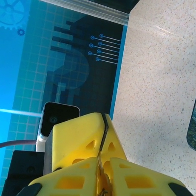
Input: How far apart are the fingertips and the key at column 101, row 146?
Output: Approximately 11 mm.
